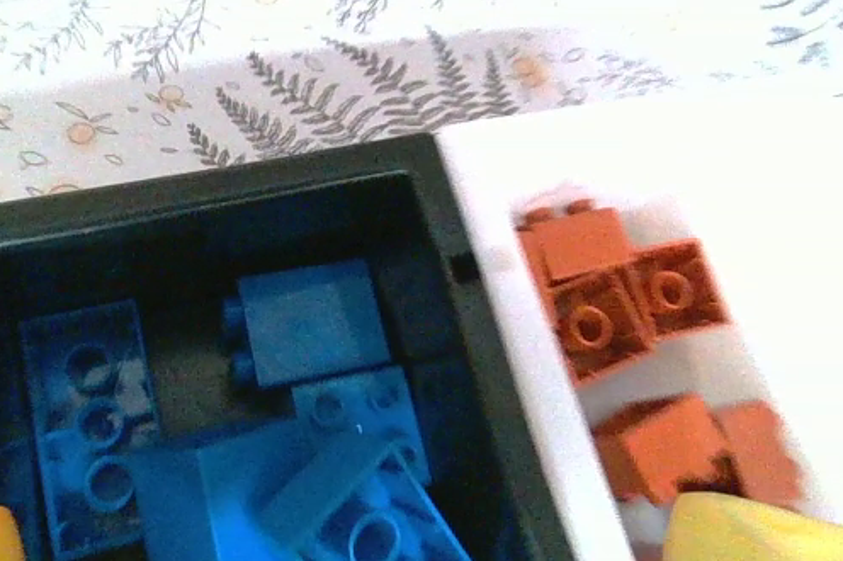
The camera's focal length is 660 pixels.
the small blue plastic brick at pixel x=301, y=325 approach depth from the gripper tips: 9.2 cm.
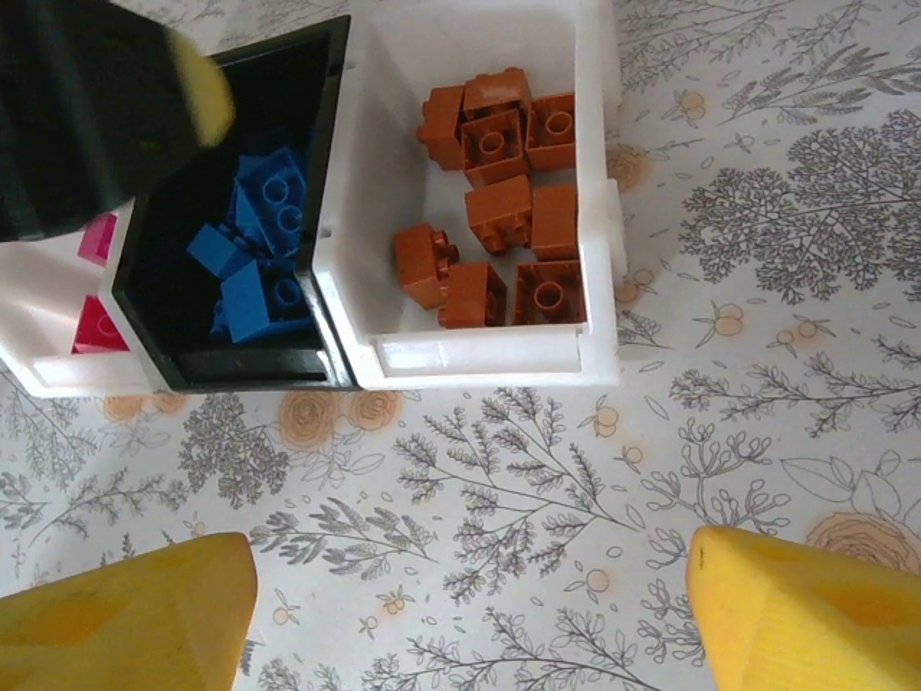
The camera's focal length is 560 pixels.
the blue block at pixel x=264, y=301 approach depth from the gripper tips: 17.9 cm.
